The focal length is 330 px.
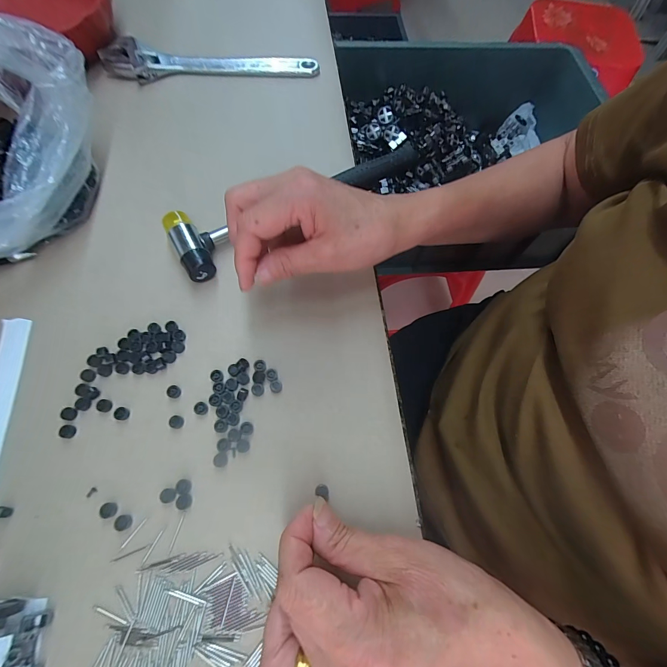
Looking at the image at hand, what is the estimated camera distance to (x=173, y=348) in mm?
256

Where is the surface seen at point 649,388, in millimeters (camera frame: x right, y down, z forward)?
(157, 27, 166)

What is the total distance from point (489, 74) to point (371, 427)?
683 mm

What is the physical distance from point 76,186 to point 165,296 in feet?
0.428

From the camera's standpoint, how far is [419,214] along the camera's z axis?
0.238 meters

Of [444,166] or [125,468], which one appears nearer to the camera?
[125,468]

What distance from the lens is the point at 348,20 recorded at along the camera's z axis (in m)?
1.324

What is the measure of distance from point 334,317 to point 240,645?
0.219 m

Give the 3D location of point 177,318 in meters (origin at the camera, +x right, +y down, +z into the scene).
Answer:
(-0.126, -0.012, 0.268)

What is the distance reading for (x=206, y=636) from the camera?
193 mm

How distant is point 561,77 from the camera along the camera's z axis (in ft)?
1.996

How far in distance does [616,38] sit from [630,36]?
0.039 m

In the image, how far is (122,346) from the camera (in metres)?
0.255

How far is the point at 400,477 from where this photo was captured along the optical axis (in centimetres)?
23.2

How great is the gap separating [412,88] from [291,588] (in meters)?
0.701

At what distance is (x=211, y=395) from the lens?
9.58 inches

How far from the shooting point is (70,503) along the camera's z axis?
0.216m

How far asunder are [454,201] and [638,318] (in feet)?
0.464

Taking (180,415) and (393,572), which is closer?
(393,572)

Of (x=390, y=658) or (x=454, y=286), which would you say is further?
(x=454, y=286)

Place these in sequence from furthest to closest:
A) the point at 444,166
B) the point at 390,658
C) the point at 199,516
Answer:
the point at 444,166
the point at 199,516
the point at 390,658

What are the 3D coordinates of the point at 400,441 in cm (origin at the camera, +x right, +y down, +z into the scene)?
(4.9, 7.9, 24.2)

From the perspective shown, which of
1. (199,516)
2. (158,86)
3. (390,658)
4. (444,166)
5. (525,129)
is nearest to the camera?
(390,658)
